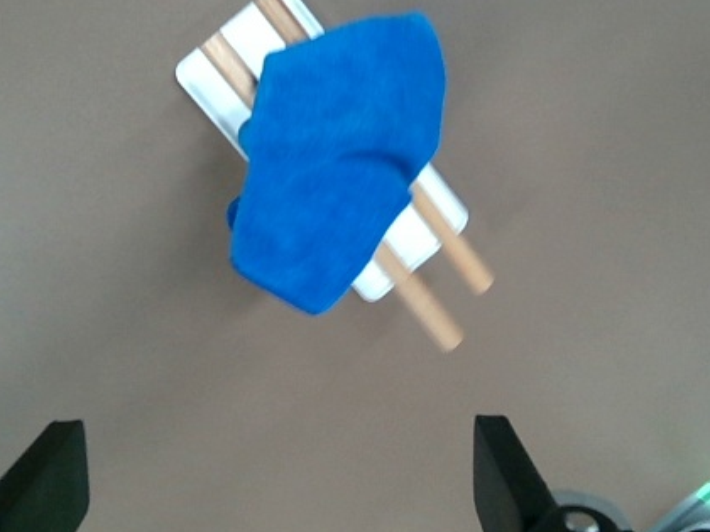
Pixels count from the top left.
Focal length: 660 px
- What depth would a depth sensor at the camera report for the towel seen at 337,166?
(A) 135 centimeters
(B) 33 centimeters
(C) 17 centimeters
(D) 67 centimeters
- (B) 33 centimeters
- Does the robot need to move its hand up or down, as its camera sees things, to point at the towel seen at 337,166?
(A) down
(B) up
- (B) up
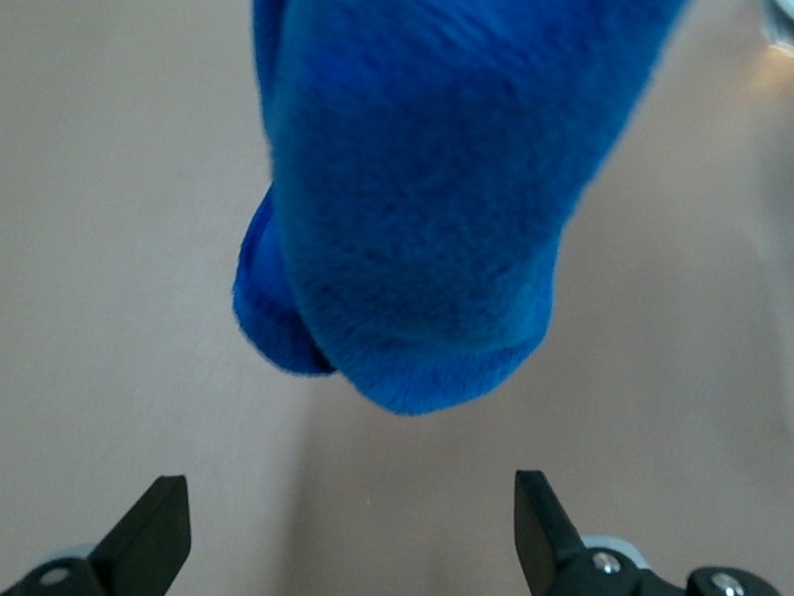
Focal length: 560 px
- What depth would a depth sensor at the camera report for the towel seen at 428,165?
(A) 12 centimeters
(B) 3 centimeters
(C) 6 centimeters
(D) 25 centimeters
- (A) 12 centimeters
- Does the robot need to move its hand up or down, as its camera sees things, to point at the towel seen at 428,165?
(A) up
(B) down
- (A) up
